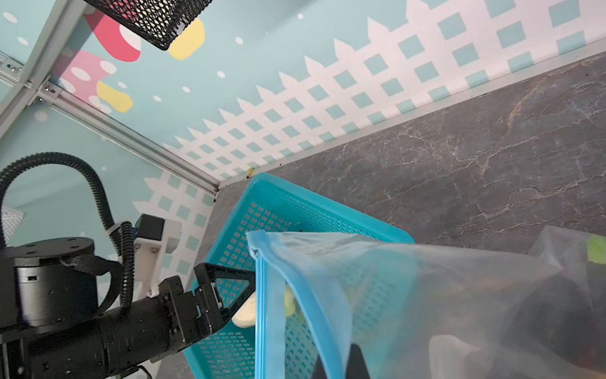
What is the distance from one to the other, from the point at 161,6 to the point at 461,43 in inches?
14.51

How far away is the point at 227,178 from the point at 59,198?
349 mm

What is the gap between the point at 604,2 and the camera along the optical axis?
34.2 cm

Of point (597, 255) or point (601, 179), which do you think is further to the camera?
point (601, 179)

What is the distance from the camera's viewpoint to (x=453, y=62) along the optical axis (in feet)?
1.507

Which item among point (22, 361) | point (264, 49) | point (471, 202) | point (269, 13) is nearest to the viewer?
point (22, 361)

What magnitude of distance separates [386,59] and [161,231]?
1.234 ft

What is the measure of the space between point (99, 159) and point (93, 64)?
0.209 metres

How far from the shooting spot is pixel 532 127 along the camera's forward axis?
0.370 m

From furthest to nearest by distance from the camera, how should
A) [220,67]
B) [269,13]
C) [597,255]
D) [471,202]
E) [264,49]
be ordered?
[220,67]
[264,49]
[269,13]
[471,202]
[597,255]

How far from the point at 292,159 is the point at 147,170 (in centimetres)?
36.8

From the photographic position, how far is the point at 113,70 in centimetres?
66.7

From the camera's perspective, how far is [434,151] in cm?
45.7

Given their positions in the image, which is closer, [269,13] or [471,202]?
[471,202]

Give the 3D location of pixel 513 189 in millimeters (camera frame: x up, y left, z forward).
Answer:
(0, -244, 357)

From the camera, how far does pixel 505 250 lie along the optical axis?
33.7cm

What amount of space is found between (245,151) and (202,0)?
51.6 centimetres

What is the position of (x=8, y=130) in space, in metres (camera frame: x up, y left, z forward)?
(0.105, 0.548, 0.694)

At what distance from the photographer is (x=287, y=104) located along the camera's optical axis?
0.623 metres

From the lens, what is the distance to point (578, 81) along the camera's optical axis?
0.353 m

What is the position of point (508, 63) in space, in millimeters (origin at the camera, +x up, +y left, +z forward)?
(168, -295, 438)

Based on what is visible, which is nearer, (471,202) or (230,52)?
(471,202)

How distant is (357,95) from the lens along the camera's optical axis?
0.559 m
